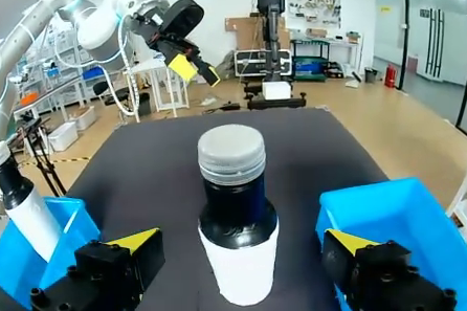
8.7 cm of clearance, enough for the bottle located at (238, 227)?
yes
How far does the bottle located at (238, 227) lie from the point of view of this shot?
From where the picture was taken, the bottle located at (238, 227) is about 14.2 cm away.
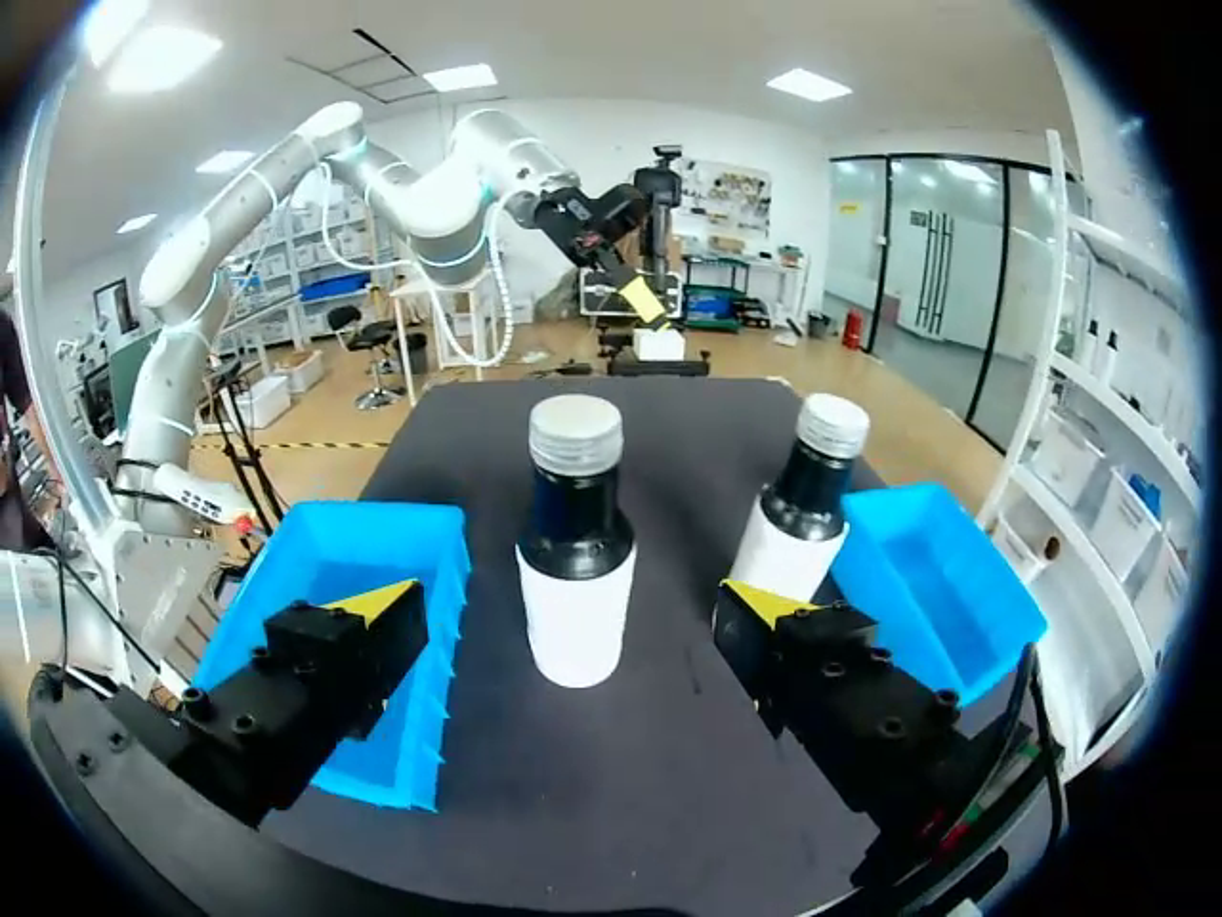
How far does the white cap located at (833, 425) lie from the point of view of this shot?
From where the picture was taken, the white cap located at (833, 425) is about 17.9 cm away.
